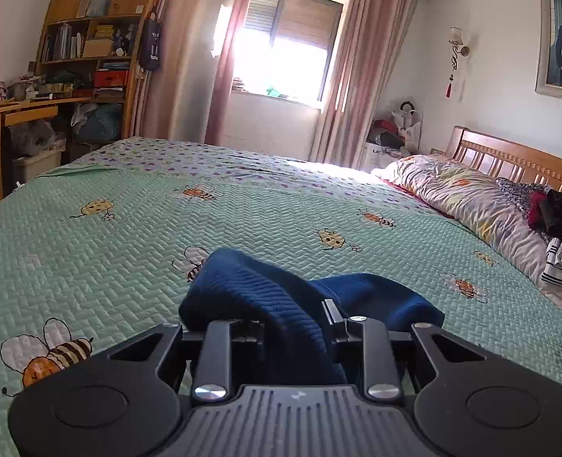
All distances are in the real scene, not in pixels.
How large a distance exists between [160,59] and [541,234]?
2.591 m

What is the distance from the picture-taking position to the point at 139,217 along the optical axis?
2.014 ft

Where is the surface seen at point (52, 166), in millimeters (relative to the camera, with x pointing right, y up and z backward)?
(-1684, 461, -1647)

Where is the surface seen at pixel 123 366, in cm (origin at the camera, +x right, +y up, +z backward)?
(-4.3, -3.6, -6.4)

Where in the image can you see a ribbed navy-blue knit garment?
[254, 291]

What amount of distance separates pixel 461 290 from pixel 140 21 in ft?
7.970

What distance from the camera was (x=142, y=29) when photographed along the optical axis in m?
1.637

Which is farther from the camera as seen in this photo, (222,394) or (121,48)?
(121,48)

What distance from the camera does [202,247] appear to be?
1.824 feet

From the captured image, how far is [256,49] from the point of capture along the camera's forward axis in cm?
243.5

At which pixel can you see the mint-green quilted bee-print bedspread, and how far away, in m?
(116, 247), 0.482 m

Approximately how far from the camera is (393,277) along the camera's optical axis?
1.927 ft

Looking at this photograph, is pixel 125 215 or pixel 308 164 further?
pixel 308 164

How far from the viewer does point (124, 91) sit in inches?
70.80

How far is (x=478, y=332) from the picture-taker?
0.432 meters

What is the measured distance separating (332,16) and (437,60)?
1.292 metres

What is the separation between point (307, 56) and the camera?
2.486 meters

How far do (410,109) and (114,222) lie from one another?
2713 mm

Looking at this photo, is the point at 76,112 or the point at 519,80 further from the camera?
the point at 76,112
